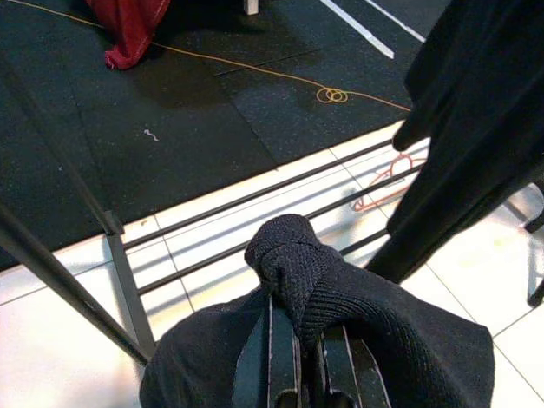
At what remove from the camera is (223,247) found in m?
0.88

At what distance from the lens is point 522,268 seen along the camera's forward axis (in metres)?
0.90

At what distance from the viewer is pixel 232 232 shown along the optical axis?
91.1cm

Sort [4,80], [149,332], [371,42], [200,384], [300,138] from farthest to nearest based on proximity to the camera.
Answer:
[371,42]
[300,138]
[149,332]
[4,80]
[200,384]

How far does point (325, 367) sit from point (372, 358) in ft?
0.04

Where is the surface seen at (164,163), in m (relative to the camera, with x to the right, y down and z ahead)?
(-0.308, -0.114, 1.000)

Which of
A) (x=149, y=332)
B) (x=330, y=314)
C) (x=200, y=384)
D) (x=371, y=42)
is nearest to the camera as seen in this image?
(x=330, y=314)

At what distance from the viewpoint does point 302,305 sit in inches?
3.12

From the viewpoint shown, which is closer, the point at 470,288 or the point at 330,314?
the point at 330,314

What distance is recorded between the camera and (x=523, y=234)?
0.97 metres

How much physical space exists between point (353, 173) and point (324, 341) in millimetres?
1014

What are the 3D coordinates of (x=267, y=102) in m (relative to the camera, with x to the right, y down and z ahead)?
(-0.015, -0.338, 1.173)

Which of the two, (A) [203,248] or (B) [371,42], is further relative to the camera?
(B) [371,42]

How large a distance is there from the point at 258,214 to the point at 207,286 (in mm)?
235

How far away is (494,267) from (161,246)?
2.809ft

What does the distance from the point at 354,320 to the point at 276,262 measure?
0.080ft

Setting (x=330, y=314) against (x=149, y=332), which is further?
(x=149, y=332)

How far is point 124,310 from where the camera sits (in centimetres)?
77.7

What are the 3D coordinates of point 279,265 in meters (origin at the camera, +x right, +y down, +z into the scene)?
(0.002, 0.016, 0.090)

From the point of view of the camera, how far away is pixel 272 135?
109.1 cm

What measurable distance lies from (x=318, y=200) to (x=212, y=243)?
0.32 m

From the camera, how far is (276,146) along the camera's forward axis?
1.07m

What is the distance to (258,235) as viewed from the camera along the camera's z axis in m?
0.11
